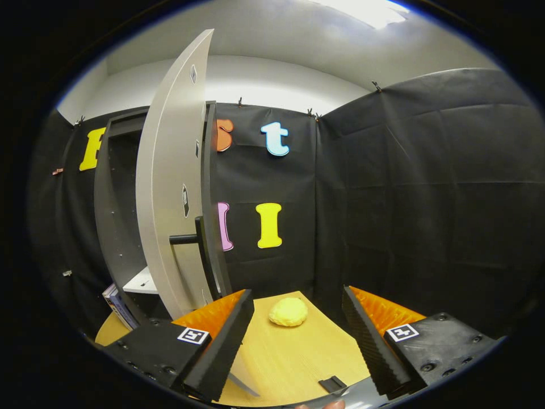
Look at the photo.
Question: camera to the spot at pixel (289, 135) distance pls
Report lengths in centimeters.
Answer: About 101.3 centimeters.

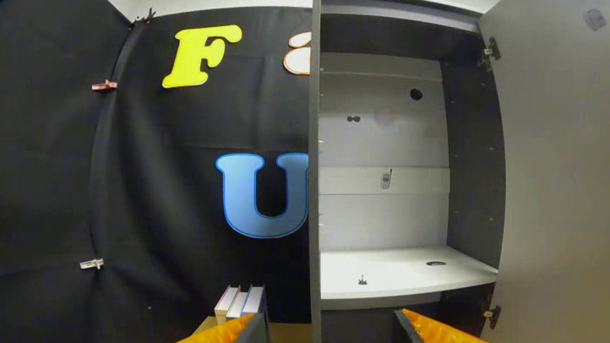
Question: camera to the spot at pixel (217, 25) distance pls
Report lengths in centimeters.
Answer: About 89.2 centimeters.

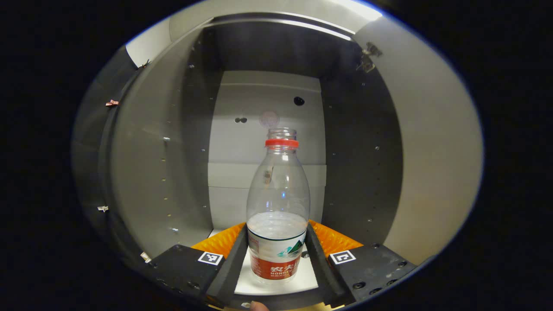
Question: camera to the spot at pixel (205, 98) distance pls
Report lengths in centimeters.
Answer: About 29.2 centimeters.

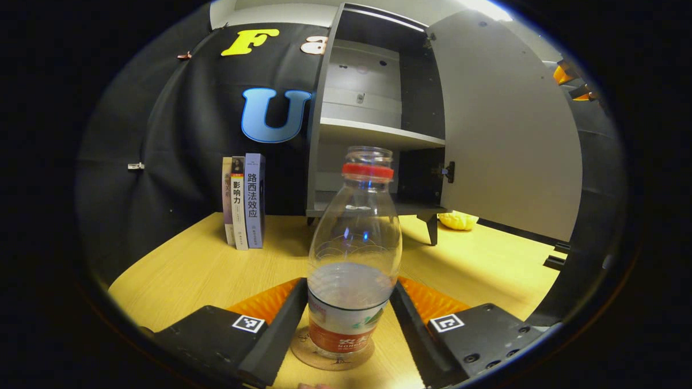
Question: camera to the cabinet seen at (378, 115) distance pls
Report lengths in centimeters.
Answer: About 66.7 centimeters.

